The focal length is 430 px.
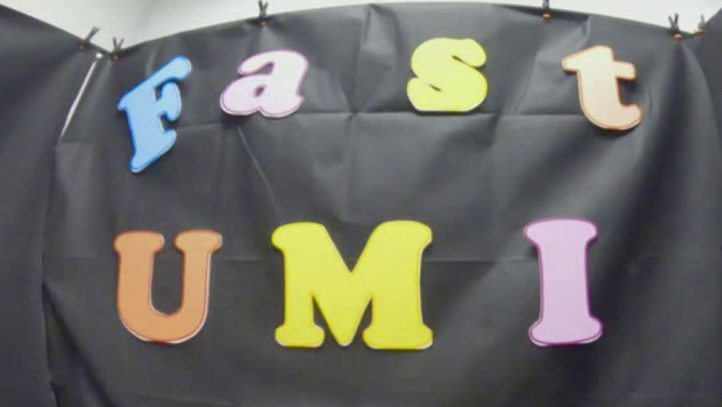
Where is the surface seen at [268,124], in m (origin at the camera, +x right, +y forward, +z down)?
(-0.235, 1.047, -0.230)

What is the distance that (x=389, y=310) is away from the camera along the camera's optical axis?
2.911ft

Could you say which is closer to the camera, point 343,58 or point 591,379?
point 591,379

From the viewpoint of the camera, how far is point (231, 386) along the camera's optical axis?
89.3 cm

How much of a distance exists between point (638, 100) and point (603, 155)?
20.8 cm

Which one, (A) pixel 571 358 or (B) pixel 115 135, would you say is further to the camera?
(B) pixel 115 135

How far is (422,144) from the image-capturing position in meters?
0.96

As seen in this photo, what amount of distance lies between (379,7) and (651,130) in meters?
0.79

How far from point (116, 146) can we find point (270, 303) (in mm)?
741

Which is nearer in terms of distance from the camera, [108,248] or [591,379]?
[591,379]

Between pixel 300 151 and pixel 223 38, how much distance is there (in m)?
0.56

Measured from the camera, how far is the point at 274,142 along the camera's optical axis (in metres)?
1.03

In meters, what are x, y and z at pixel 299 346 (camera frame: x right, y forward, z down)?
(-0.148, 0.905, 0.353)

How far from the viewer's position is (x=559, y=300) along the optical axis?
0.80 meters

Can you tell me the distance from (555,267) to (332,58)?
0.80 meters

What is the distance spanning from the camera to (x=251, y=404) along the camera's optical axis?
0.87 meters

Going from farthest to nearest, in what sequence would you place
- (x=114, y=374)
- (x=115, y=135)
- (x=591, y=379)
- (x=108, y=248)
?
1. (x=115, y=135)
2. (x=108, y=248)
3. (x=114, y=374)
4. (x=591, y=379)

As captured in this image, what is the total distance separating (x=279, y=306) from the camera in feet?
3.07

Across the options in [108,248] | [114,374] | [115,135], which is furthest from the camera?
[115,135]

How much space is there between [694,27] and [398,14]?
84.5cm

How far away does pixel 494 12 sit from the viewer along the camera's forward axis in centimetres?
100.4

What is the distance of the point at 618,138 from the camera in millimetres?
851

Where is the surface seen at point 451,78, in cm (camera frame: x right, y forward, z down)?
(19.9, 98.4, -35.3)
